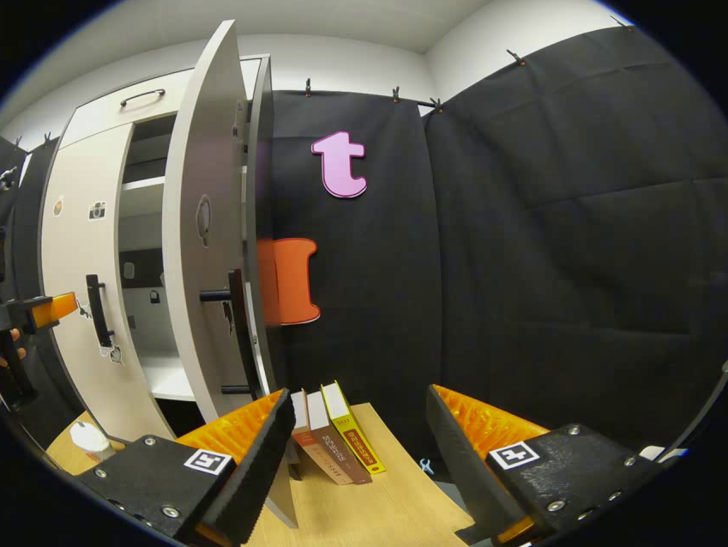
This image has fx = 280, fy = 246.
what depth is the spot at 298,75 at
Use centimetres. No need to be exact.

42

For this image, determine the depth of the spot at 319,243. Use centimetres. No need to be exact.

35

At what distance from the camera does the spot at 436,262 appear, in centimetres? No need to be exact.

40

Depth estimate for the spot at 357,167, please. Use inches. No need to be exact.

14

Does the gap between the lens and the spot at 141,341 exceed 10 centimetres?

yep

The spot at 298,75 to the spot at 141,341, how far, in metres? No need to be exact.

0.60

